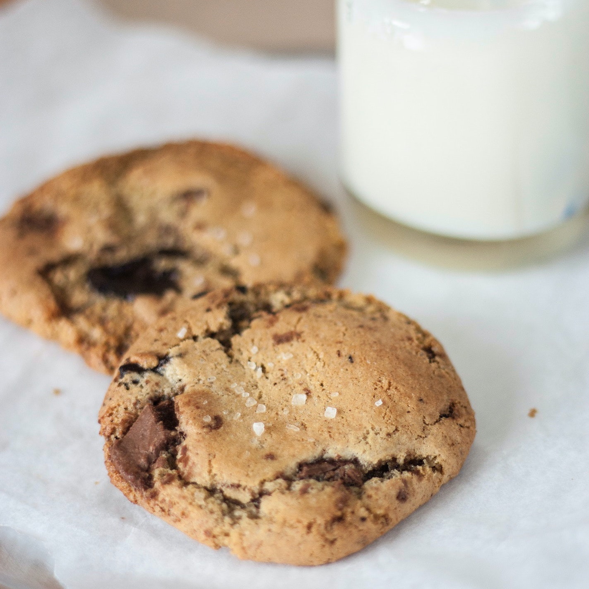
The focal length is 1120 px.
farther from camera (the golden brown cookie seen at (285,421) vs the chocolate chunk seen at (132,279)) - The chocolate chunk
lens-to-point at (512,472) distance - 25.5 centimeters
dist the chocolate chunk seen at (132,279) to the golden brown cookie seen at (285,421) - 7.1 centimeters
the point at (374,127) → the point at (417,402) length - 8.0 centimeters
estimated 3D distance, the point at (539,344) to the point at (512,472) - 4.4 centimeters
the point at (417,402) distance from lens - 25.2 centimeters
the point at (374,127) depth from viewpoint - 29.5 centimeters
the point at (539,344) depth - 28.7 centimeters
